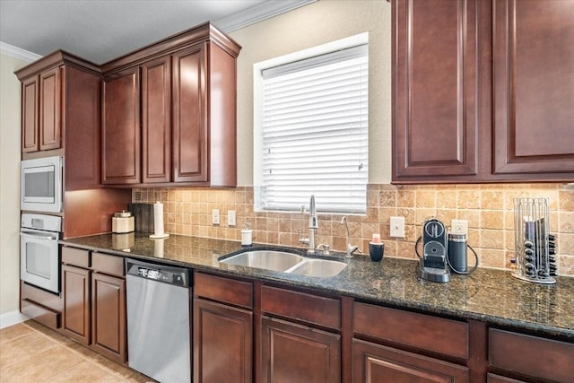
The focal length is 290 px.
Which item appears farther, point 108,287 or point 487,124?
point 108,287

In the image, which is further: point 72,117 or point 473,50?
point 72,117

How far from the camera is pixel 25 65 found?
2.90 meters

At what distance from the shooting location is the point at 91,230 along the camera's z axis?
2.69 m

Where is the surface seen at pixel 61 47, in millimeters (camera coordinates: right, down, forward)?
(-2242, -1436, 2889)

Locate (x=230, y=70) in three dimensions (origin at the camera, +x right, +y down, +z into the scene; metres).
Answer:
(-0.46, -0.97, 2.32)

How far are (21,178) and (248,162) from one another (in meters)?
2.40

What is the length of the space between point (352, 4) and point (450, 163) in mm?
1316

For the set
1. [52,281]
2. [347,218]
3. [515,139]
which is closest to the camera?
[515,139]

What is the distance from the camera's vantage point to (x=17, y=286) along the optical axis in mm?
2930

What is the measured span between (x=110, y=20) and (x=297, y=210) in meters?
2.20

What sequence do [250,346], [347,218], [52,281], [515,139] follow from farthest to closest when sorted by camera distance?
[52,281] → [347,218] → [250,346] → [515,139]

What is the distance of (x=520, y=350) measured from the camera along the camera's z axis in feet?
3.16

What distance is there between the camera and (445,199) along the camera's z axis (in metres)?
1.65

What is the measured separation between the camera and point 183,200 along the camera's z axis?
8.83 ft

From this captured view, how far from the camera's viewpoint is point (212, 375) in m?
1.65

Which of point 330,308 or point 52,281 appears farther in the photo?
point 52,281

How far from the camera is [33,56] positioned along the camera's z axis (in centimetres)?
302

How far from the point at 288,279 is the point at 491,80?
1260 mm

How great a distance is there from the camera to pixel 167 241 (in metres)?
2.40

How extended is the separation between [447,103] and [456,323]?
0.92 m

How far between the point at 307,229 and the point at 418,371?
3.67 ft

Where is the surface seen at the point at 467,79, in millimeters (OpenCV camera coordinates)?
(800, -496, 1286)
